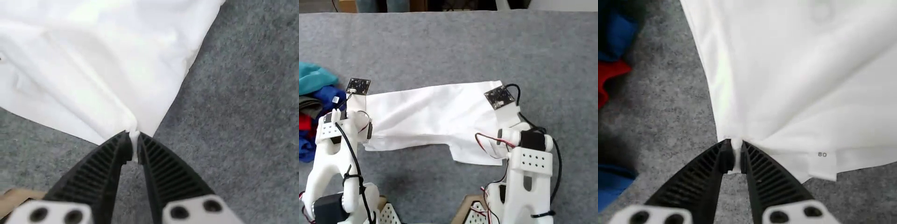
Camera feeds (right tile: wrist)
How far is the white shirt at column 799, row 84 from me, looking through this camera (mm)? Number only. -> 129
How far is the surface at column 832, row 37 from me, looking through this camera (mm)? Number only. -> 126
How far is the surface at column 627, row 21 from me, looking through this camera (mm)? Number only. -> 122
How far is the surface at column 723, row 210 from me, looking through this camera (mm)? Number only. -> 161
